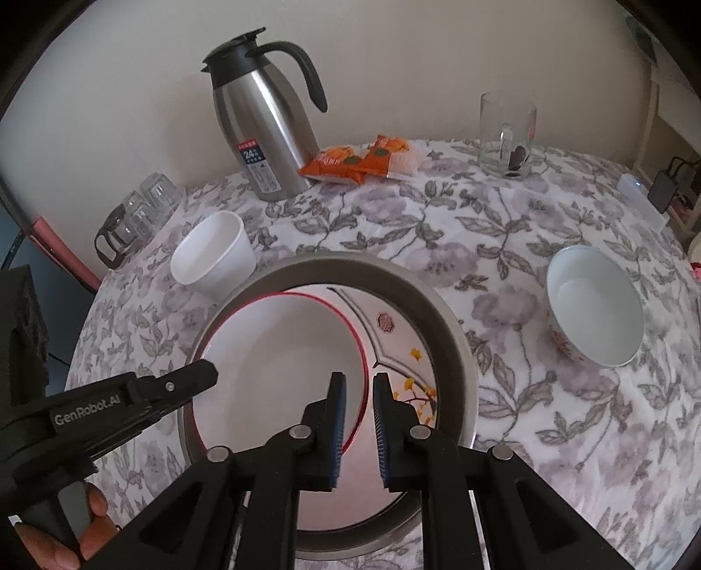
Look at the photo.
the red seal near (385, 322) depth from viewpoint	19.1 cm
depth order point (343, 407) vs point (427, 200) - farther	Point (427, 200)
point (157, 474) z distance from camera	21.2 cm
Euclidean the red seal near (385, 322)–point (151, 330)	35.6 cm
